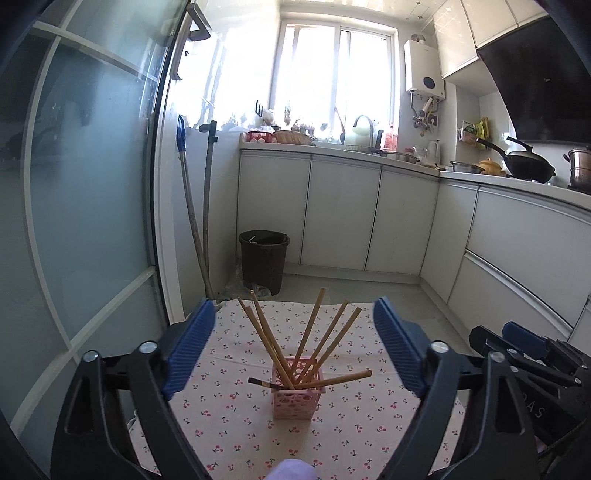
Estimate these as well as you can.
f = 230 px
The front-to-back separation from the dark-tipped utensil at <264, 384> back to the dark bin at <263, 260> is 0.830m.
The front-to-back separation from the cherry-print cloth at <236, 425> back to the spot at <388, 247> is 1.035m.
The front-to-back separation from the spot at <346, 419> back to the spot at <458, 345> is 0.489m.
The front-to-back separation from the spot at <229, 394> back to the spot at <258, 105> is 1.021m.
The camera sees the pink perforated holder at <297, 397> at a depth of 0.276m.
